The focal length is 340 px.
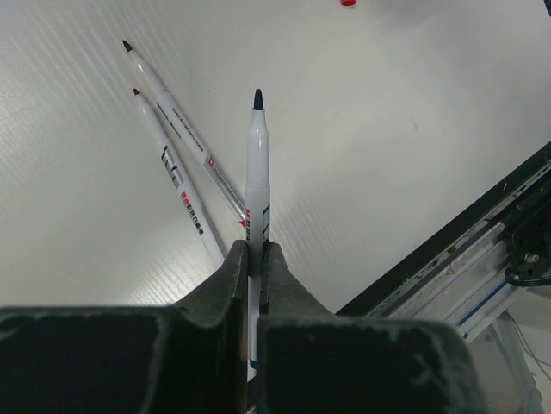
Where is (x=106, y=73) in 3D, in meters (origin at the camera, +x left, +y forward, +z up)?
(0.097, 0.192, 0.078)

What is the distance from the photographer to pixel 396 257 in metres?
0.287

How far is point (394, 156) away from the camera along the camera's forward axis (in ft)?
0.892

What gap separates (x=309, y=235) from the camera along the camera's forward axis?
0.253 metres

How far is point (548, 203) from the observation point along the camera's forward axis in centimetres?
33.2

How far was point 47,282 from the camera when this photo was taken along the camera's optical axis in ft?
0.640

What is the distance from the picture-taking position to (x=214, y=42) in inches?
8.31

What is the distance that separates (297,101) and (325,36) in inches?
2.00

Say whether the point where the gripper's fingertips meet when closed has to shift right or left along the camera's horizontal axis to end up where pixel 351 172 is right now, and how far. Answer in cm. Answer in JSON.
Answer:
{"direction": "right", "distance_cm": 5.8}

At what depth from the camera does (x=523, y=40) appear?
30.6cm

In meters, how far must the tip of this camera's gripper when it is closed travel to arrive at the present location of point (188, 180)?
0.090

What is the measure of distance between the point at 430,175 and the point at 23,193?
292 mm

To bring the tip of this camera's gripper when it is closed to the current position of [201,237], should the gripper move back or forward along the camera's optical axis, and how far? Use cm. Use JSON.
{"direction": "forward", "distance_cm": 6.9}

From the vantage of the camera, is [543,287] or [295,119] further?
[543,287]

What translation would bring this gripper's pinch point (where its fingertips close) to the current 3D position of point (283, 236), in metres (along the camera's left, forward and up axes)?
(-0.005, 0.097, -0.001)

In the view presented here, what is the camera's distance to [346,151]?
255mm

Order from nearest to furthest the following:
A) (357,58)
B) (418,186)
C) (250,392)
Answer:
(250,392) → (357,58) → (418,186)

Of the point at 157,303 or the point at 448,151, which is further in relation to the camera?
the point at 448,151

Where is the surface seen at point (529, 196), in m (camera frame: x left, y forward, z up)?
(-0.257, 0.336, 0.013)

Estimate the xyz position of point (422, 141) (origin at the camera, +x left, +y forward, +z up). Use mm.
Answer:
(-123, 280, 57)

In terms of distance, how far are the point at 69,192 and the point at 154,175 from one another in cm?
4.8

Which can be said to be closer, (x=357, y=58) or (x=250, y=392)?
(x=250, y=392)

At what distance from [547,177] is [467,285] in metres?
0.145

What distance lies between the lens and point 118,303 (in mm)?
211

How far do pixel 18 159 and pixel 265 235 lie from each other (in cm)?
14.9

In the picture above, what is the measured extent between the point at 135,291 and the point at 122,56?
14.2cm

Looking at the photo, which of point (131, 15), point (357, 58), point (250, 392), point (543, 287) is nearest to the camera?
point (250, 392)
